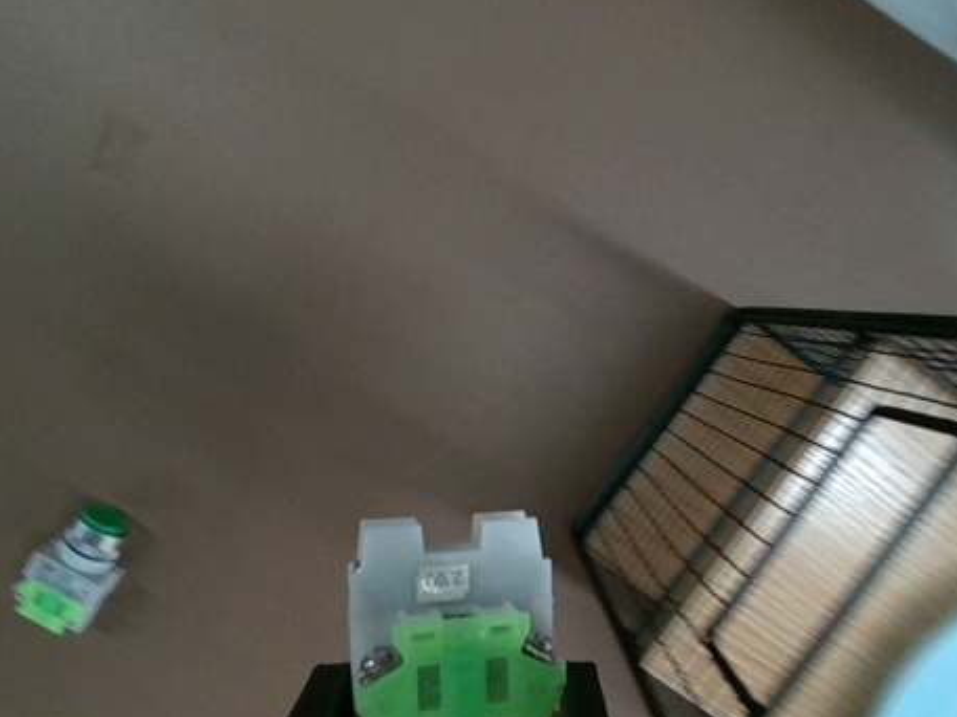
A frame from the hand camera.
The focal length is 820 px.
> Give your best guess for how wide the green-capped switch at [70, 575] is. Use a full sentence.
The breadth of the green-capped switch at [70, 575] is about 4.2 centimetres.
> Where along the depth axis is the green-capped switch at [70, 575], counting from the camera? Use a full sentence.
The range from the camera to the green-capped switch at [70, 575] is 42.0 centimetres.
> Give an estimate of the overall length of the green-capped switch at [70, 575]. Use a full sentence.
The estimate for the length of the green-capped switch at [70, 575] is 6.9 centimetres.
